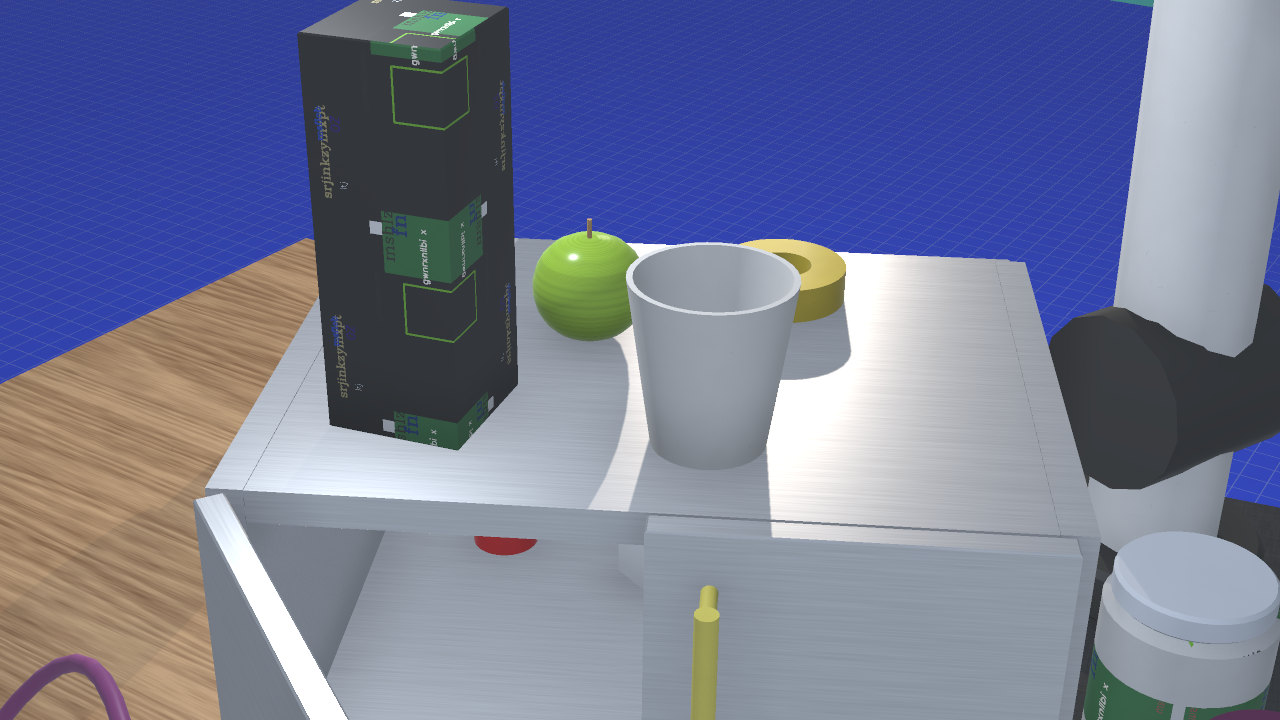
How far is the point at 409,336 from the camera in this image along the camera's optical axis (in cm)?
77.8

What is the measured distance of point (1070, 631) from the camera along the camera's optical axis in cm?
74.4

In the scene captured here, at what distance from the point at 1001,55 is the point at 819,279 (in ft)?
13.689

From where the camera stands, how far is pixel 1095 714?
89.7 centimetres

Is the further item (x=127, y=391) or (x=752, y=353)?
(x=127, y=391)

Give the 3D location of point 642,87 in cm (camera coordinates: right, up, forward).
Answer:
(0.7, 73.4, 461.8)

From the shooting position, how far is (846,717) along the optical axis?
2.544 ft

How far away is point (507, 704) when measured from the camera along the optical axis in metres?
0.915

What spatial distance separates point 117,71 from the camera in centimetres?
469.4

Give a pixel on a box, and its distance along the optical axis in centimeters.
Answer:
(413, 214), 74.9 centimeters

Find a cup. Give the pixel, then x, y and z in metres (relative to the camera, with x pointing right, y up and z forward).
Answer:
(711, 354), at (0.031, 0.002, 0.747)

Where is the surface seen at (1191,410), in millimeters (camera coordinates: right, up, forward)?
(300, -28, 935)

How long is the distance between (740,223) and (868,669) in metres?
3.060

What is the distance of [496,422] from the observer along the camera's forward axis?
0.822 meters

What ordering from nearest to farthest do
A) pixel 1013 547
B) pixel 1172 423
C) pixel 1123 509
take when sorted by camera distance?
pixel 1013 547 < pixel 1172 423 < pixel 1123 509

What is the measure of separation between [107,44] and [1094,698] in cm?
451.6

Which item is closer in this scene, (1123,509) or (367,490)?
(367,490)

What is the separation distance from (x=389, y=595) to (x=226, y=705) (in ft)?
0.714

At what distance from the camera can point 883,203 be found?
3.900 m
